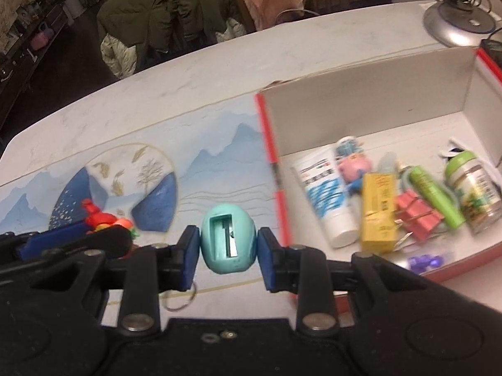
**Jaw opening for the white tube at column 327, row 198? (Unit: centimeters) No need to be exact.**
4 cm

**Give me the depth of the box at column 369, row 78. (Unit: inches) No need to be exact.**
12 in

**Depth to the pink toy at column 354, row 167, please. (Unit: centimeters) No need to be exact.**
31 cm

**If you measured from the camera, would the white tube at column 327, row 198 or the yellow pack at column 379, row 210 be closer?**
the yellow pack

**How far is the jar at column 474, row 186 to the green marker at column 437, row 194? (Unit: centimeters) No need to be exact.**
4 cm

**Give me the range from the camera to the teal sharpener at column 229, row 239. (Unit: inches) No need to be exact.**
6 in

